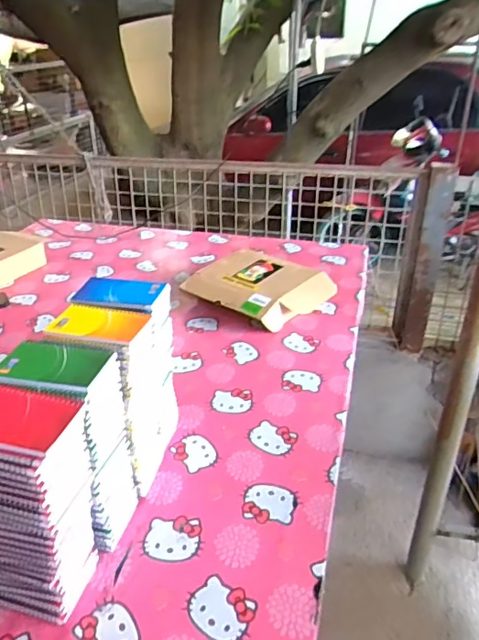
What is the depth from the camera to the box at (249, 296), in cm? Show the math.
Opposite edges: (180, 285), (336, 292)
True span parallel to the image plane ≈ 40.4 cm
Span in the image = √((336 − 180)² + (292 − 285)²) = 156 px
Focal length ≈ 520 px
Distance from the camera = focal length × true span / span in the image = 520 × 40.4 / 156 = 134.7 cm
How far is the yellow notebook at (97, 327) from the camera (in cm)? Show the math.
Opposite edges: (44, 333), (151, 316)
True span parallel to the image plane ≈ 15.1 cm
Span in the image = √((151 − 44)² + (333 − 316)²) = 108 px
Distance from the camera = focal length × true span / span in the image = 520 × 15.1 / 108 = 72.7 cm
